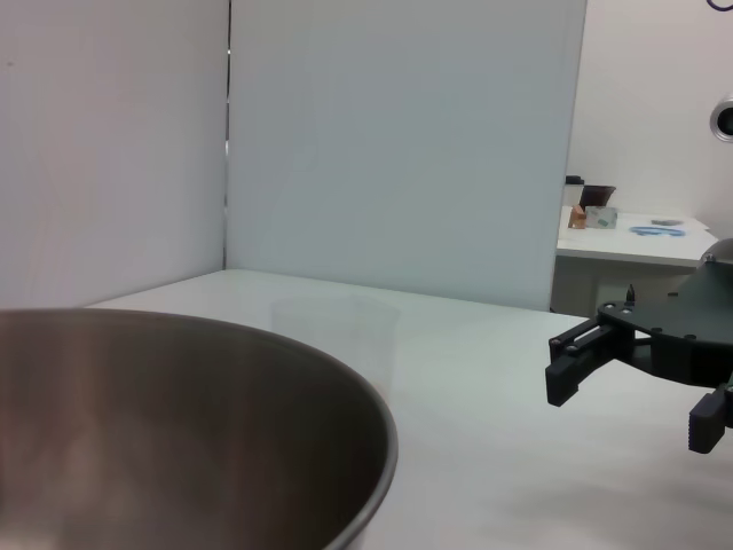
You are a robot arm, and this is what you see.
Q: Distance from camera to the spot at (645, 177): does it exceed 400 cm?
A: no
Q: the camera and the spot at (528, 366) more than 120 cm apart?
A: no
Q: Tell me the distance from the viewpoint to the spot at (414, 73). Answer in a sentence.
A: It's about 76.4 cm away.
